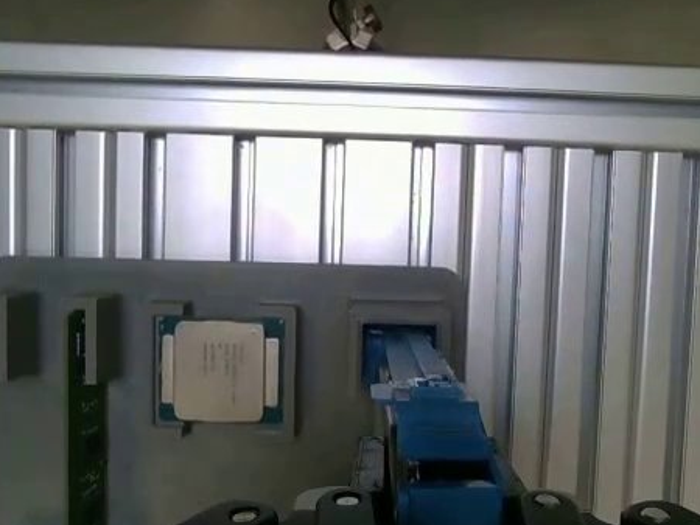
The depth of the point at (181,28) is 111 cm.
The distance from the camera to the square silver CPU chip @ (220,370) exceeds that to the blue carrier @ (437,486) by 15 cm.
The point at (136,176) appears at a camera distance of 28 cm.
